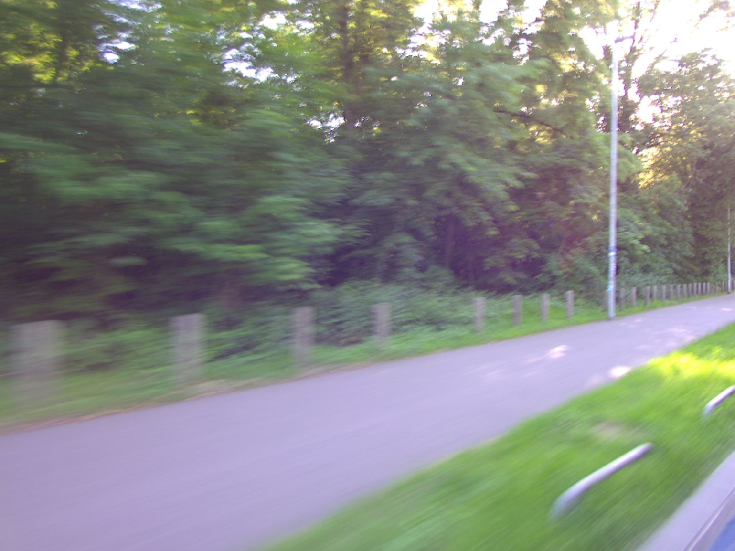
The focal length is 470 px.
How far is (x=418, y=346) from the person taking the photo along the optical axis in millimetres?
8736

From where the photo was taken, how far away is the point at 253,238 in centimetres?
849

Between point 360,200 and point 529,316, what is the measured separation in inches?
231

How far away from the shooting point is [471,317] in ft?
37.5

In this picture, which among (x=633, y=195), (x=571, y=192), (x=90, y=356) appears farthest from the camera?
(x=633, y=195)

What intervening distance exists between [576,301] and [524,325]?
674cm

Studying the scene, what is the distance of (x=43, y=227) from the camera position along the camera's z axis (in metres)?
8.63

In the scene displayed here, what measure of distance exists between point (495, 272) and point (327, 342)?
37.9 ft

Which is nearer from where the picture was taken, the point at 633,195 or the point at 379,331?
the point at 379,331

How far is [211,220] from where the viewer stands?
7.35 m

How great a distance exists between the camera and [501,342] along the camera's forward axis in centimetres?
983

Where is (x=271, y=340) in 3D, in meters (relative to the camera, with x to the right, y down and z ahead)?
(-1.56, 1.02, 7.76)

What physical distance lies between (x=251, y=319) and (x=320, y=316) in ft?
4.36

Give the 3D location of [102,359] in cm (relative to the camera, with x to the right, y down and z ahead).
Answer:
(-365, 112, 663)

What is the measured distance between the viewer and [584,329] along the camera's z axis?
1189cm

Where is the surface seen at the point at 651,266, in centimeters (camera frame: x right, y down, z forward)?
(1530, -46, 2517)

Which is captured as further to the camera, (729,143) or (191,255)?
(729,143)

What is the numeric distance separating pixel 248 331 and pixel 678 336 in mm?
9712

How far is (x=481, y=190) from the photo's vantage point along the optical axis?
11310mm

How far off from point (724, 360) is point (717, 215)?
31654 millimetres

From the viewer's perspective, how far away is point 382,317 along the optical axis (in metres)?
8.15

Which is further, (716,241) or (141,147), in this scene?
(716,241)

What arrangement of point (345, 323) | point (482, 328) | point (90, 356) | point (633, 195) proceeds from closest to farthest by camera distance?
1. point (90, 356)
2. point (345, 323)
3. point (482, 328)
4. point (633, 195)
